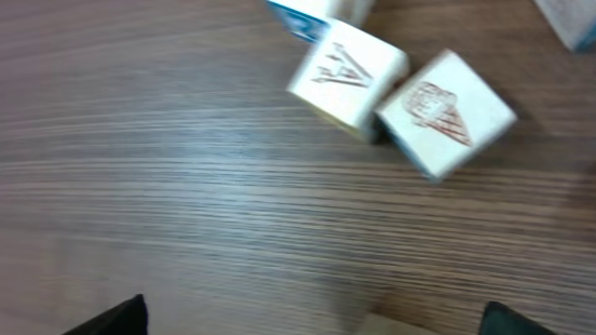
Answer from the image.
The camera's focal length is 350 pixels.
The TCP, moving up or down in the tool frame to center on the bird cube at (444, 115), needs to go 5cm up.
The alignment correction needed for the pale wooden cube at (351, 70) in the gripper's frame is 1cm right and 6cm up.
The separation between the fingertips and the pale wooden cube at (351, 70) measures 8cm.
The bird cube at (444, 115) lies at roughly 11cm from the camera.
